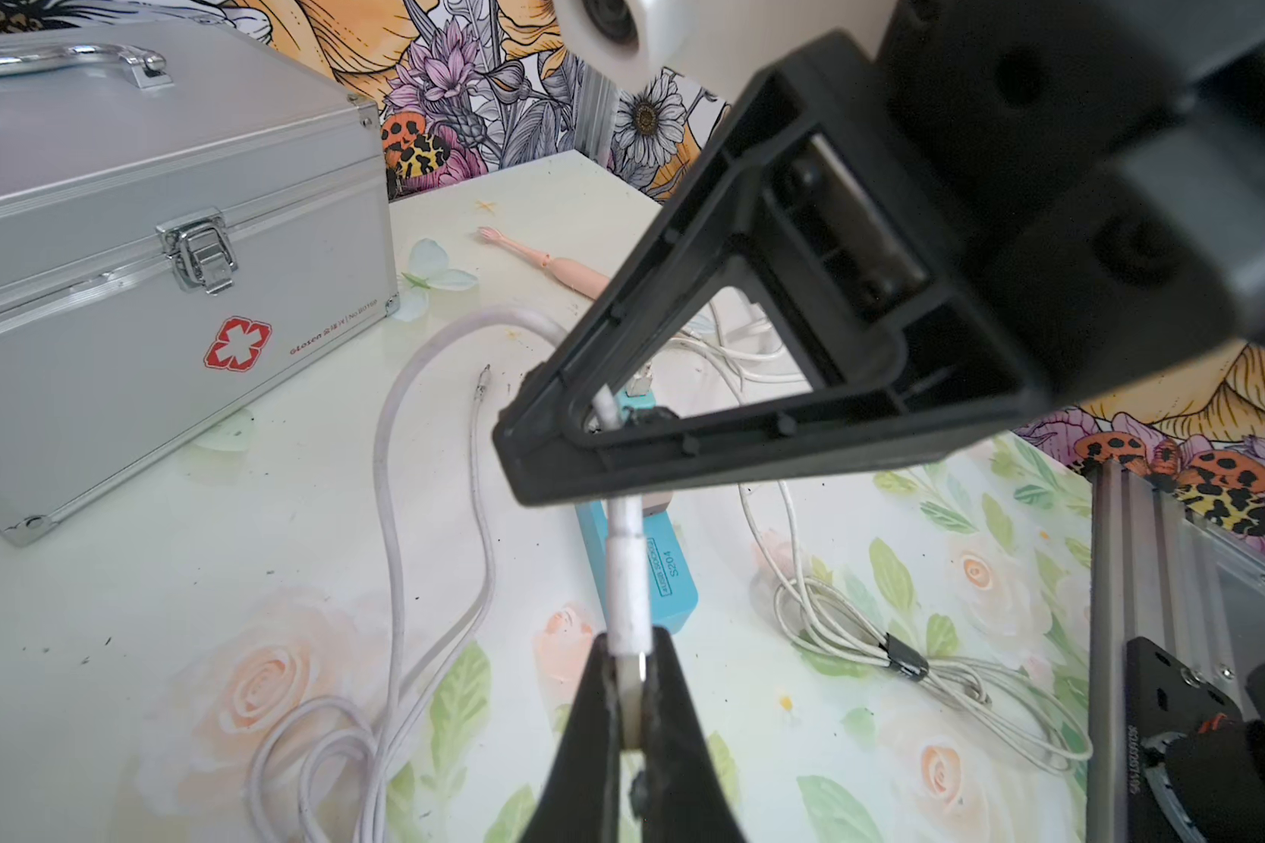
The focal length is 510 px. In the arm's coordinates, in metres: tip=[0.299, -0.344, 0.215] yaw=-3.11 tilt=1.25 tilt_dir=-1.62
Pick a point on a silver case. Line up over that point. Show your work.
Silver case: at (119, 249)
Where the gripper would land: (637, 661)
Gap right in the picture ~ -0.230 m
Gap up in the picture ~ 0.178 m
Picture right, in the arm's axes = (cos(yaw), sin(yaw)) = (cos(-3.11), sin(-3.11)) = (-1.000, -0.032)
Picture up, in the arm's axes = (-sin(yaw), cos(yaw)) = (0.032, -1.000)
Move = gap right * picture right + gap up * picture up = -0.230 * (-1.000, -0.032) + 0.178 * (0.032, -1.000) = (0.236, -0.171) m
Goal = tip + move = (0.299, -0.344) + (0.236, -0.171) = (0.535, -0.515) m
Distance to move = sqrt(0.236**2 + (-0.171)**2) = 0.291 m
Lined up before moving (within 0.02 m)? 0.291 >= 0.02, so no
